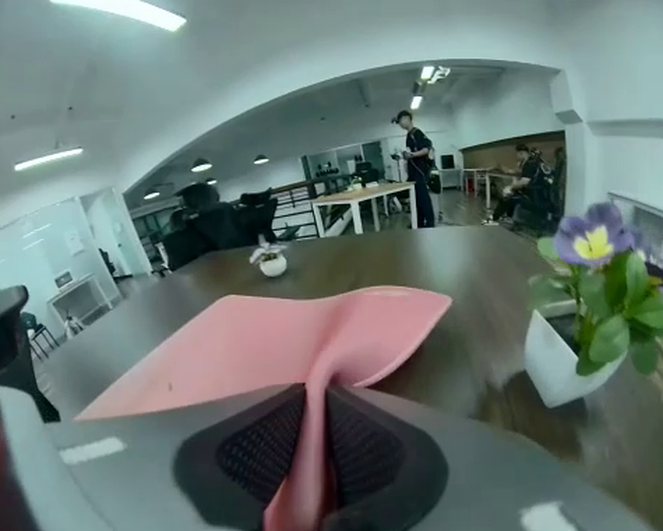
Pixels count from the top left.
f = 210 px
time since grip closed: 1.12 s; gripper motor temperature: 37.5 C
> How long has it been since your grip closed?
It has been 1.12 s since my grip closed.
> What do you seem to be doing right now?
I seem to be gripping a pink sheet to move it or lay it out on the table.
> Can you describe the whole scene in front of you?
A gripper is pinching a pink, flexible sheet over a dark tabletop that also holds two small potted flowers. Behind the table is an open office-like room with white walls, chairs, other tables and hanging lamps. One person is standing and another is seated in the background.
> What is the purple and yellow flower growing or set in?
A white pot
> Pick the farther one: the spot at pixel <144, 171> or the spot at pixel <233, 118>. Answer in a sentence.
The spot at pixel <144, 171> is the farther one.
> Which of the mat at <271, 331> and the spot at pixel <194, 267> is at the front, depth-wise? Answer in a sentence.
The nearer one is the mat at <271, 331>.
